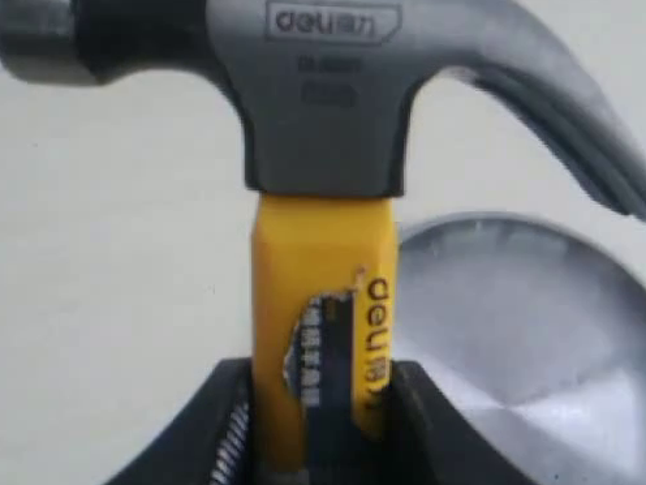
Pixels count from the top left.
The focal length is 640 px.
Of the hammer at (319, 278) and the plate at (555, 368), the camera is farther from the plate.
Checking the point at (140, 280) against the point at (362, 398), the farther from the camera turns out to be the point at (140, 280).
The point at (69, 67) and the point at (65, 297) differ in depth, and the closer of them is the point at (69, 67).
